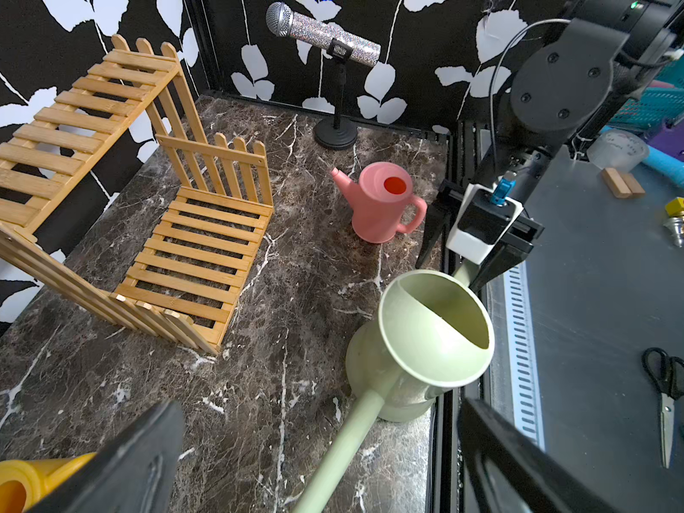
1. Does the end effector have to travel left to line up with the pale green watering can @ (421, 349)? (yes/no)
No.
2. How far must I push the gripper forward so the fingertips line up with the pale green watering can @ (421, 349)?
137 mm.
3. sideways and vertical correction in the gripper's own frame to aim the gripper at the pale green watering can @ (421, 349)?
96 mm to the right, 113 mm down.
